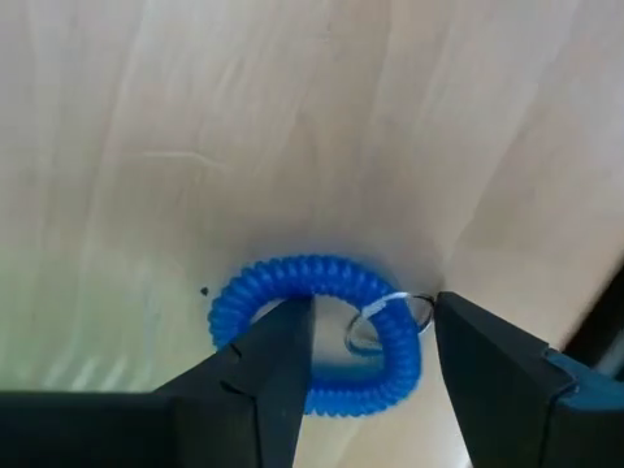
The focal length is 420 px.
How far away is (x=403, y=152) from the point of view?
0.095 meters

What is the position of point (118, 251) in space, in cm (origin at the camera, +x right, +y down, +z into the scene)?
(-4.6, 0.4, 10.3)

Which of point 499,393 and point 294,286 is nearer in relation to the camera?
point 499,393

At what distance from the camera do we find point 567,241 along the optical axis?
0.105m

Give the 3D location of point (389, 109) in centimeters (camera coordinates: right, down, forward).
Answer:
(1.7, -2.7, 9.1)

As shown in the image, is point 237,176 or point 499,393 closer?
point 499,393

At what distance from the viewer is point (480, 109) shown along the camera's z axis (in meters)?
0.092

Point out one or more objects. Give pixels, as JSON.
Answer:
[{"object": "blue coil band", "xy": [401, 355]}]

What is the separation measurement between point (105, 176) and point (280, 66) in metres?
0.046

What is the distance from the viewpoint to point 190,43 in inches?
3.38

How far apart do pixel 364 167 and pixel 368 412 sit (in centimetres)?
6.7

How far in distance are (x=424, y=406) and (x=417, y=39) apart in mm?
101

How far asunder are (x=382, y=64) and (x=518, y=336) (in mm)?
61

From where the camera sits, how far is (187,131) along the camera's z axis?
9.3 centimetres

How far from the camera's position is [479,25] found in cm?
8.5

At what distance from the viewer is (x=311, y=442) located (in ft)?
0.425

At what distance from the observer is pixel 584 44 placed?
0.286 feet

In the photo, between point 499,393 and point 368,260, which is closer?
point 499,393
